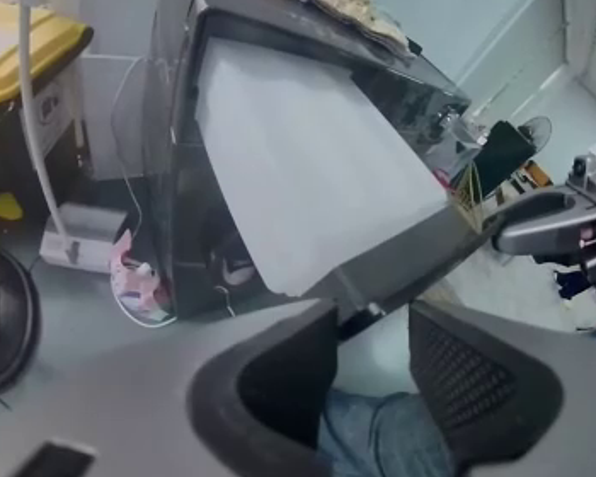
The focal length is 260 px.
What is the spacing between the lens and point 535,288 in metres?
2.13

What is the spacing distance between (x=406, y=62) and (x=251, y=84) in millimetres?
309

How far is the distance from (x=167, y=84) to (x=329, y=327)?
0.30m

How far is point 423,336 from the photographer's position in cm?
8.8

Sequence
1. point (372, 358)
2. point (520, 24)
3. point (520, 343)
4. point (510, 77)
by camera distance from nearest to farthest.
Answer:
1. point (520, 343)
2. point (372, 358)
3. point (520, 24)
4. point (510, 77)

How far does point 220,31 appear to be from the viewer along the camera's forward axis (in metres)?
0.17

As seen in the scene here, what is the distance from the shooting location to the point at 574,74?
2281 millimetres

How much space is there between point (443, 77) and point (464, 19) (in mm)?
1218

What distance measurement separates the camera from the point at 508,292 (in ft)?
6.37

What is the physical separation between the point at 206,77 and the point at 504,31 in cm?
221.0

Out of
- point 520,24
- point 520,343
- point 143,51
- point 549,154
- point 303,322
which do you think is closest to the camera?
point 520,343

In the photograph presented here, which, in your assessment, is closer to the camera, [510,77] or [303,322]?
[303,322]

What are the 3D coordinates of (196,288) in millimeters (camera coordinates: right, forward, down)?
(-239, 628, 122)

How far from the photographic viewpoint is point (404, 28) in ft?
3.06

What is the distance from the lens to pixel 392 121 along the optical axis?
36.1cm

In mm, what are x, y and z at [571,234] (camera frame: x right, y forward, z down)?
(217, 136, 10)

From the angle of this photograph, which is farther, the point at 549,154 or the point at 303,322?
the point at 549,154

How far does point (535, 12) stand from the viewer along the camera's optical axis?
111.9 centimetres

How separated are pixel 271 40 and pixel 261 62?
23 mm

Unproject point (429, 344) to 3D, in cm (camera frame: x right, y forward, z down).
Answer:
(4.5, 8.3, 4.0)

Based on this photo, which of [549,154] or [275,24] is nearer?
[275,24]

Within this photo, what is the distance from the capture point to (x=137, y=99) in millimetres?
671

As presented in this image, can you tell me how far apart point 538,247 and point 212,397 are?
0.779ft
